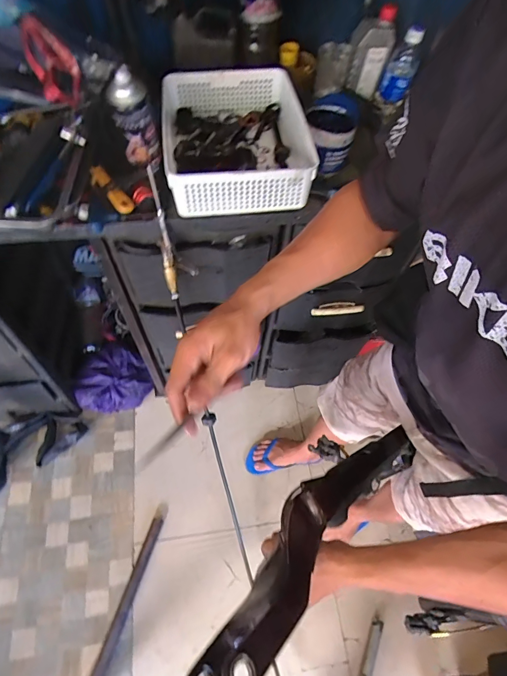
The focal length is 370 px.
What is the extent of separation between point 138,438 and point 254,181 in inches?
40.03

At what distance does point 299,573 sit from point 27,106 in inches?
32.10

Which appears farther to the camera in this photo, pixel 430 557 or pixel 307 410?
pixel 307 410

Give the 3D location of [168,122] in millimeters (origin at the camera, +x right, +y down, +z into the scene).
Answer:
(-168, -427, 738)

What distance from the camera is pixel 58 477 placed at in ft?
4.103

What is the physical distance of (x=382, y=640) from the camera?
1.091 meters

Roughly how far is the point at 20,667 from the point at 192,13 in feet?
5.266

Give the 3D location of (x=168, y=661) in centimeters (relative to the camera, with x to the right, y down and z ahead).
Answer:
(-23.0, 87.3, 100.5)

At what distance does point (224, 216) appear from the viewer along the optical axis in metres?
0.649

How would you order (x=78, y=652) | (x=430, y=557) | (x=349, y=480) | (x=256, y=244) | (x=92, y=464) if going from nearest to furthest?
(x=430, y=557) < (x=349, y=480) < (x=256, y=244) < (x=78, y=652) < (x=92, y=464)

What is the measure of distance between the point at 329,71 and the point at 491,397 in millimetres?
821

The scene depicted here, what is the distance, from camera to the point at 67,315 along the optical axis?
4.213 ft

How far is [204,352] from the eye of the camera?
37.0 cm

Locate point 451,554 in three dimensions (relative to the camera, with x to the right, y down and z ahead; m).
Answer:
(0.207, 0.227, 0.390)

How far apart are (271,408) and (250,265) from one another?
0.749 metres

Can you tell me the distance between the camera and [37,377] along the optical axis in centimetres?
109.5

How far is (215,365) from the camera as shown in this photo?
361mm

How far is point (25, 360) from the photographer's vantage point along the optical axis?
3.267 ft

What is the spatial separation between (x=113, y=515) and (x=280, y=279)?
112.4 cm

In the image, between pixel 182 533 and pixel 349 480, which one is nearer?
pixel 349 480

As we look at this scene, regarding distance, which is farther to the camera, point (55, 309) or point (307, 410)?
point (307, 410)

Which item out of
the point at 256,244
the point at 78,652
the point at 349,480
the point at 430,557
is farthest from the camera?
the point at 78,652

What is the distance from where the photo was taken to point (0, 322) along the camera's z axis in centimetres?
87.6
